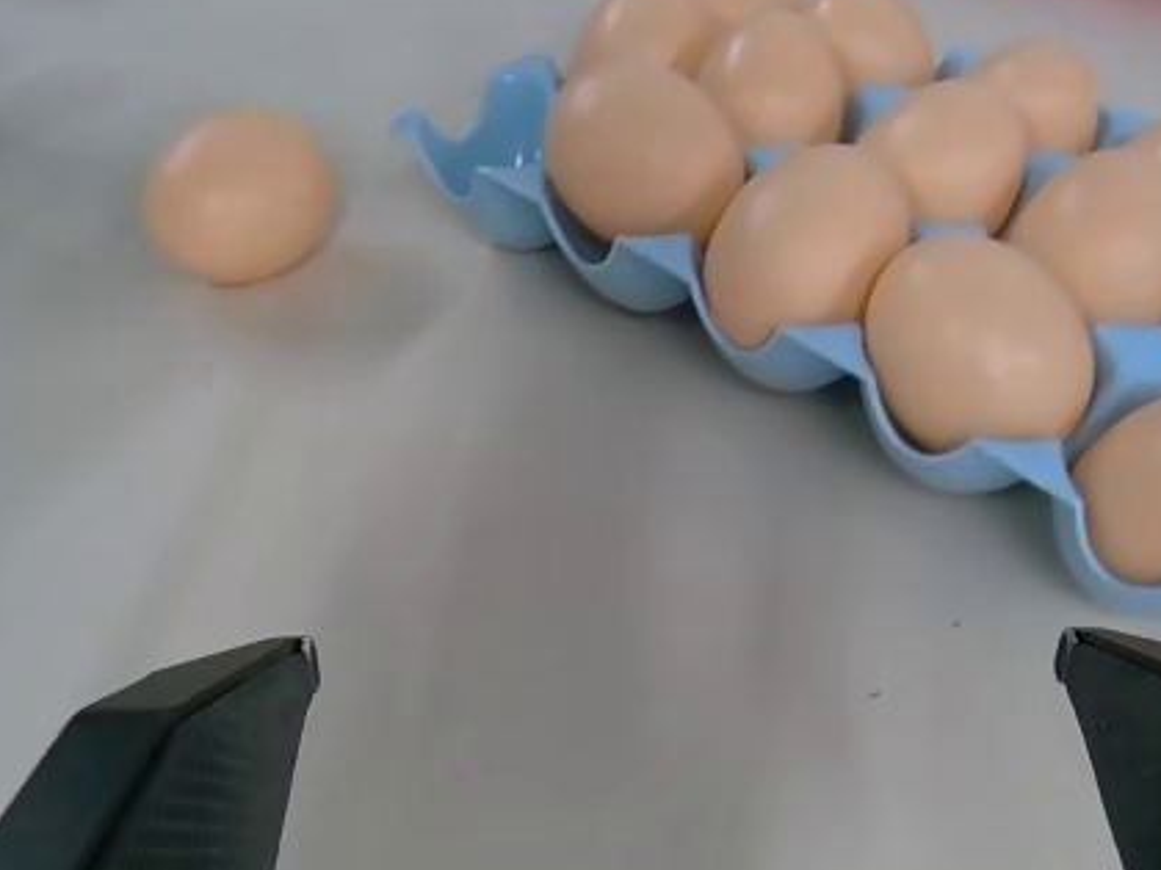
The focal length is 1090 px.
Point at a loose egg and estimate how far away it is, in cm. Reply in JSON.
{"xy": [239, 194], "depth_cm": 26.3}
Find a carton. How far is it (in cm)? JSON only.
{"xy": [988, 465], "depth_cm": 21.7}
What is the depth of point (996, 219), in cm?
26.2
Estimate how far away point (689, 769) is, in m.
0.197
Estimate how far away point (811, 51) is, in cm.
28.2
